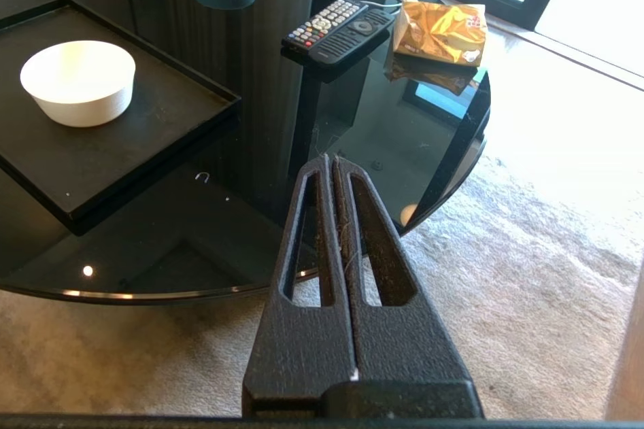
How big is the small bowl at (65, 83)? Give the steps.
Actual span: about 12.2 cm
Opposite edges: (22, 83), (132, 83)
Apparent span = 132 - 22 = 110 px
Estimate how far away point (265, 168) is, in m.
0.501
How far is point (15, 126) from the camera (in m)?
0.502
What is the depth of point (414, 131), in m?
0.572
